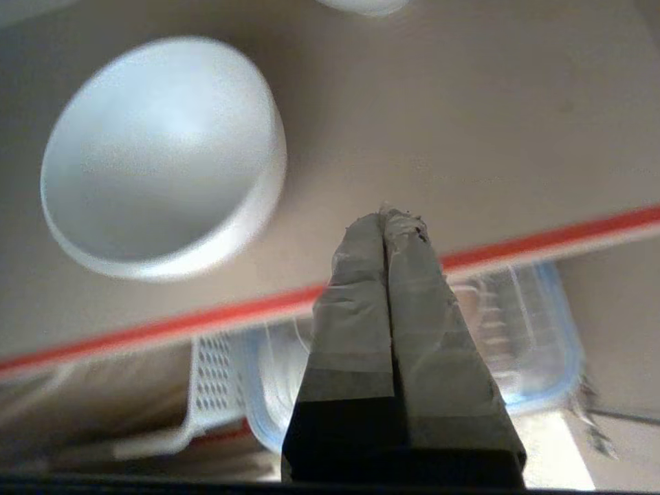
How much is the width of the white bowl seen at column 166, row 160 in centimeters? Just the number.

12.4

